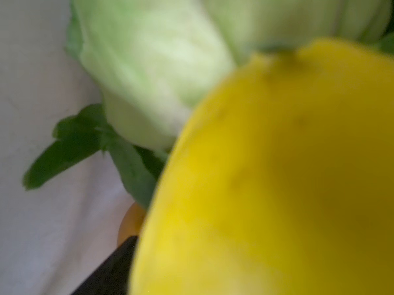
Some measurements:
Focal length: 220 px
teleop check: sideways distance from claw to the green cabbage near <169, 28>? left 1.5 centimetres
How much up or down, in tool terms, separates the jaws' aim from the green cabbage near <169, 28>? up 8.2 centimetres
